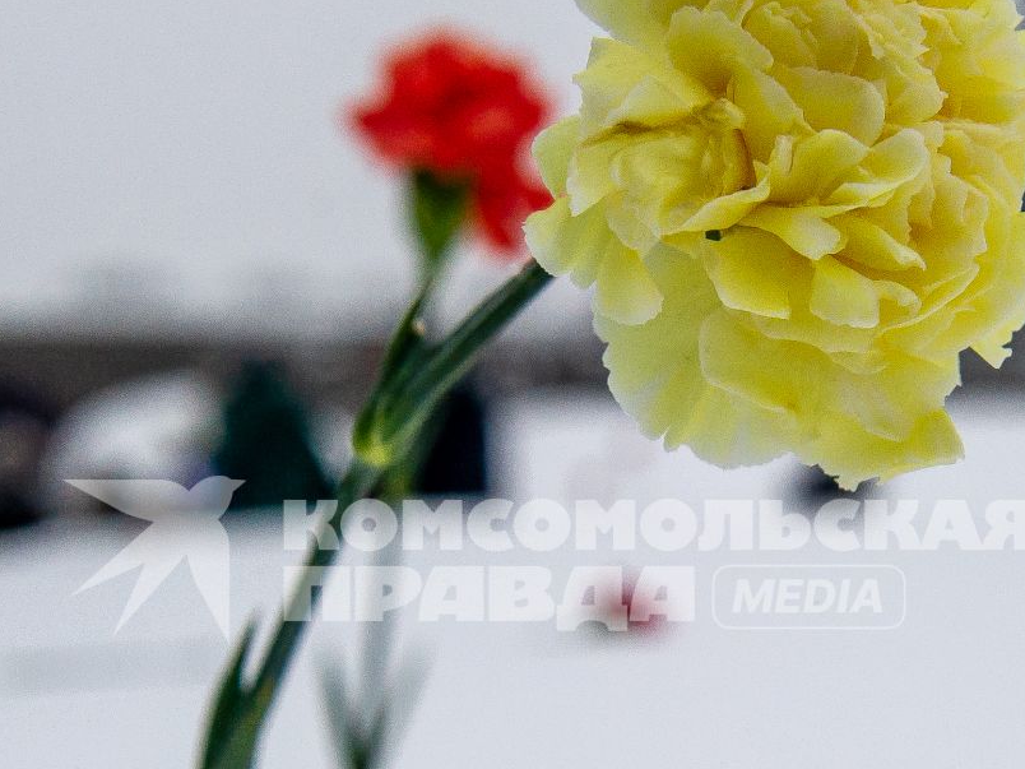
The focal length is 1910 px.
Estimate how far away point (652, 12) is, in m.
0.323
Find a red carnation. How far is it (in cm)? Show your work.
Position in the image: (462, 126)
Opposite edges: (398, 49), (530, 212)
Apparent span = √((530 - 398)² + (212 - 49)²) = 210 px
Actual span ≈ 6.0 cm
Depth = focal length · actual span / apparent span = 1910 · 6.0 / 210 = 54.6 cm
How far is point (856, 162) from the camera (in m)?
0.310
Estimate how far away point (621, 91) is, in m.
0.319
